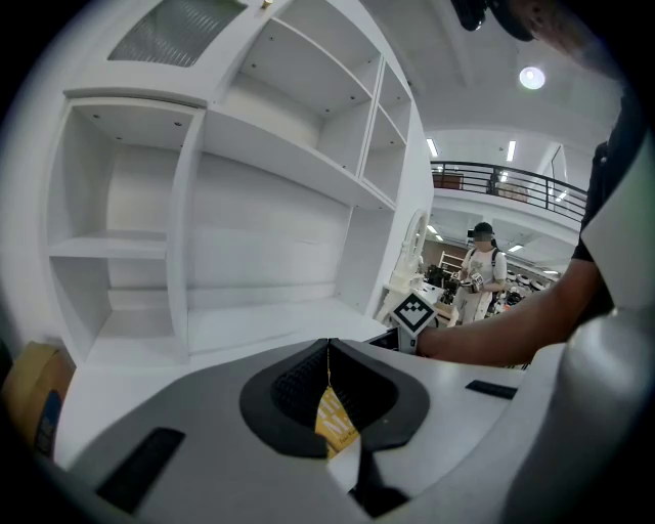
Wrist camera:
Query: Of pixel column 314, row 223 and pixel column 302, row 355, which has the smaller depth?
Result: pixel column 302, row 355
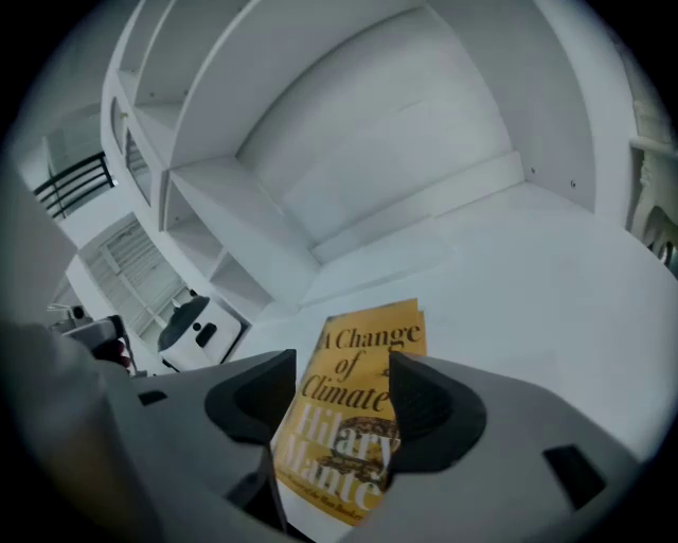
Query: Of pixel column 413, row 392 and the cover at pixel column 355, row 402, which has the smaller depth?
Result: pixel column 413, row 392
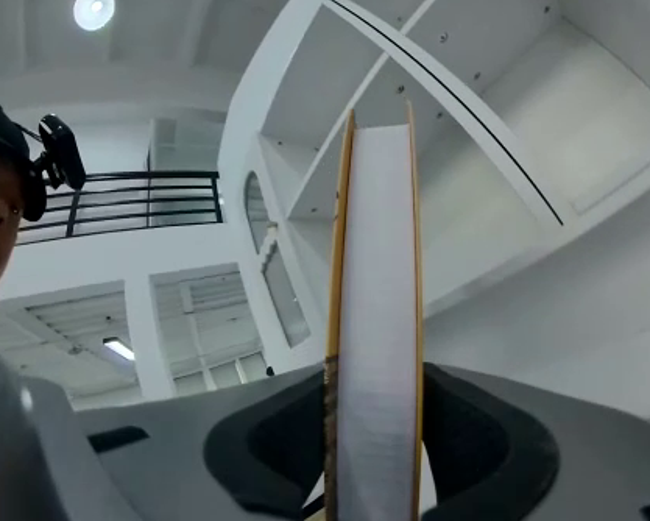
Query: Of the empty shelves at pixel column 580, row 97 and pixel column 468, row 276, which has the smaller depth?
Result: empty shelves at pixel column 580, row 97
